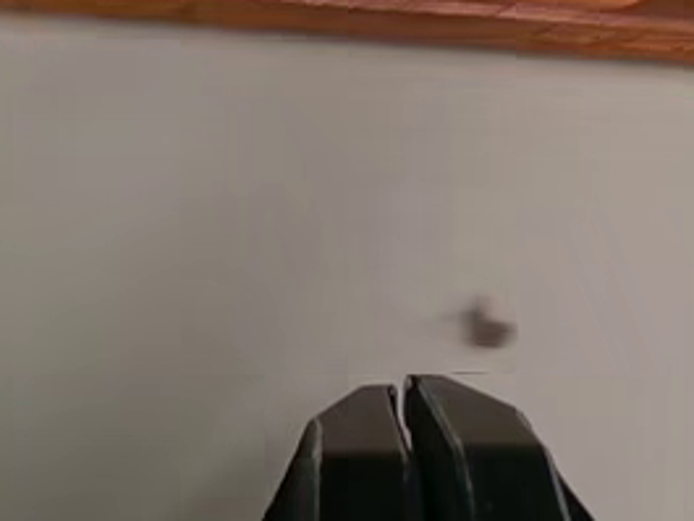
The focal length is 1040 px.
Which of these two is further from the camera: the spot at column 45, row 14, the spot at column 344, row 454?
spot at column 45, row 14
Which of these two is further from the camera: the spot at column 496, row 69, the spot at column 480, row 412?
spot at column 496, row 69
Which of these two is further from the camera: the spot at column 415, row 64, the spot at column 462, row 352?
spot at column 415, row 64
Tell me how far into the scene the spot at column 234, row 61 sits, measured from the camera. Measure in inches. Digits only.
5.9
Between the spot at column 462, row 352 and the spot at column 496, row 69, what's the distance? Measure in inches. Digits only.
2.0
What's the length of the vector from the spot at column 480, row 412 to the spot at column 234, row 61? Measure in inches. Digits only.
3.4
